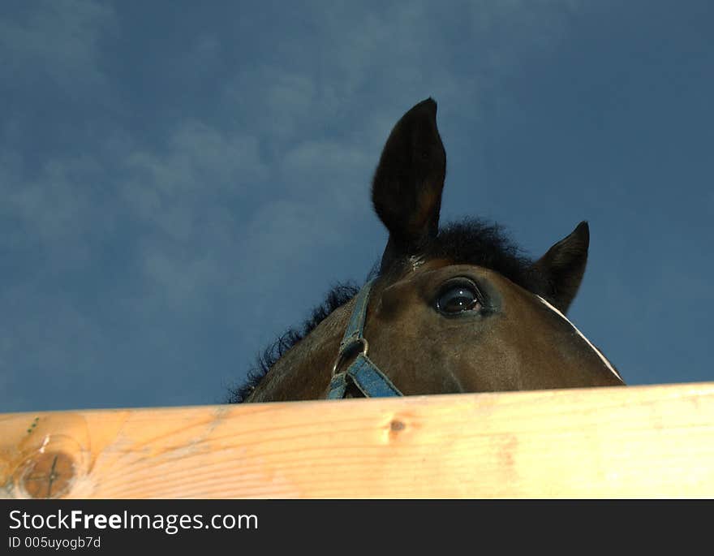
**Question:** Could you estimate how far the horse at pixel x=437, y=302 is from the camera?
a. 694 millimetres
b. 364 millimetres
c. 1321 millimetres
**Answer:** c. 1321 millimetres

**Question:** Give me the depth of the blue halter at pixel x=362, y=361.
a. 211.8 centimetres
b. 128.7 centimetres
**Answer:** b. 128.7 centimetres

